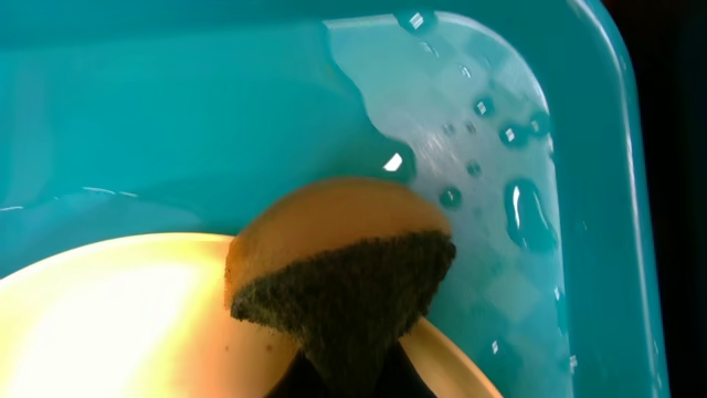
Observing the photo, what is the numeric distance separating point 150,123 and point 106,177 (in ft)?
0.067

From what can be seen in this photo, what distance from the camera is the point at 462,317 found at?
0.097 m

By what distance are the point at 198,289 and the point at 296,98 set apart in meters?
0.061

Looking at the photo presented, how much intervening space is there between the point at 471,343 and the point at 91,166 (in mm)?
120

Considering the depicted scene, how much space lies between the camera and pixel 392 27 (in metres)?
0.104

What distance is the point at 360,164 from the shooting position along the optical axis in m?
0.102

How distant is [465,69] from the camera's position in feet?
0.334

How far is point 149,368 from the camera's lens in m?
0.100

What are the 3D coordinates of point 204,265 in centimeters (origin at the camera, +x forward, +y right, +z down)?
(9.9, -4.0, 1.9)

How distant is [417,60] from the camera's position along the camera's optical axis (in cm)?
10.3

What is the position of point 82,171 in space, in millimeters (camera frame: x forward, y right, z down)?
(105, -79, -8)

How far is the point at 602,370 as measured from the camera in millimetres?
90

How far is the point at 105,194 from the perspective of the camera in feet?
0.341

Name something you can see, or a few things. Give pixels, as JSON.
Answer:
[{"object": "sponge", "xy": [344, 265]}]
